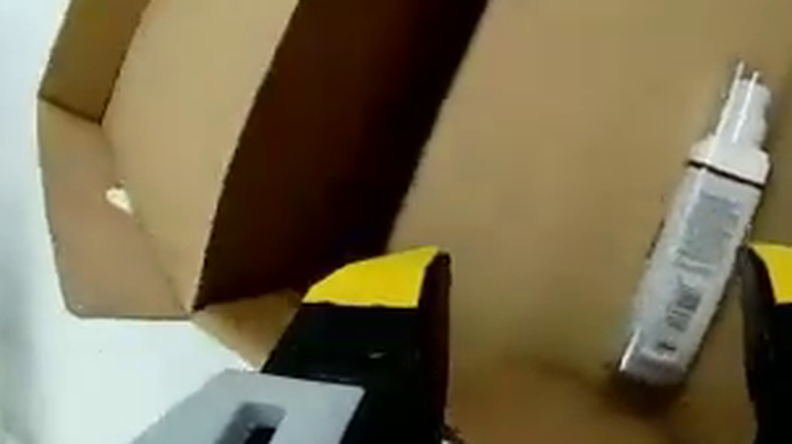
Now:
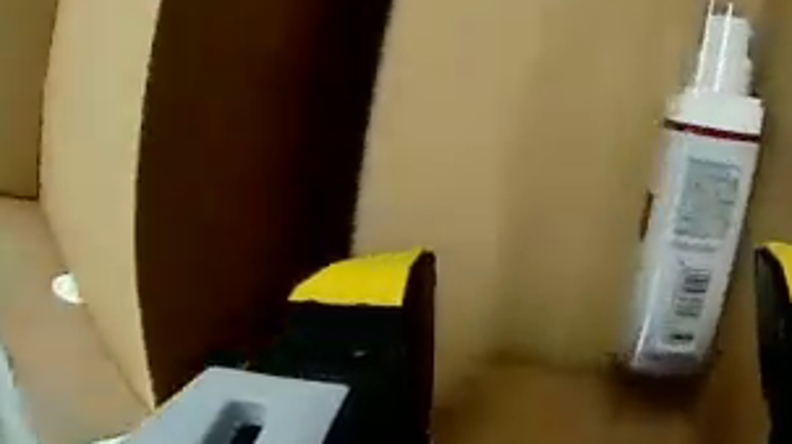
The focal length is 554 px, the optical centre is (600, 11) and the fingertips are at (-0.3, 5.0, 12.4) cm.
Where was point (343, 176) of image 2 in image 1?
[403, 161]
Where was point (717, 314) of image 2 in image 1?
[703, 332]
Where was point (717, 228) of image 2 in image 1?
[715, 255]
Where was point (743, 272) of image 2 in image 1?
[732, 295]
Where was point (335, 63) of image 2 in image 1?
[421, 65]
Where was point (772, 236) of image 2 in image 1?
[759, 244]
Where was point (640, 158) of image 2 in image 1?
[661, 188]
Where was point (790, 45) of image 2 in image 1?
out of view
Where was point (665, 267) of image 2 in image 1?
[664, 283]
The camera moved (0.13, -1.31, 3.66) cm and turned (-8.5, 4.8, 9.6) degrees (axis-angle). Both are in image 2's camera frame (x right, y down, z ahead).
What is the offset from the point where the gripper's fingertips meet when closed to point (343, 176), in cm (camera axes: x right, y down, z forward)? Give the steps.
In image 1: (403, 161)
Lens distortion: significant, but it mostly cancels in the depth
With the camera's turn undone = (403, 161) rotated by (8.5, -4.8, -9.6) degrees = (378, 113)
Shift in y = 113 − 176 = -63 px
Pixels from centre = 113 − 11 = 102 px
Depth = (focal length × move down − pixels from centre × move ahead) ÷ shift = (554 × (-1.31) − 102 × 3.66) ÷ (-63) = (-725.74 − 373.32) ÷ (-63) = -1099.06 ÷ (-63) = 17.4 cm
Right of the camera ≈ -9.0 cm
Down from the camera ≈ 5.8 cm
Offset = (right, down, depth) − fingertips = (-9.0, 5.8, 17.4) − (-0.3, 5.0, 12.4) = (-8.7, 0.8, 5.0) cm
Between the fingers? no
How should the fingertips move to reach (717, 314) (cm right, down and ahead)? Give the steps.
In image 1: (703, 332)
Lens distortion: significant, but it mostly cancels in the depth
With the camera's turn undone = (703, 332) rotated by (8.5, -4.8, -9.6) degrees = (692, 211)
Shift in y = 211 − 314 = -103 px
Pixels from centre = 211 − 11 = 200 px
Depth = (focal length × move down − pixels from centre × move ahead) ÷ shift = (554 × (-1.31) − 200 × 3.66) ÷ (-103) = (-725.74 − 732) ÷ (-103) = -1457.74 ÷ (-103) = 14.2 cm
Right of the camera ≈ 3.4 cm
Down from the camera ≈ 8.9 cm
Offset = (right, down, depth) − fingertips = (3.4, 8.9, 14.2) − (-0.3, 5.0, 12.4) = (3.7, 3.9, 1.8) cm
Between the fingers? no
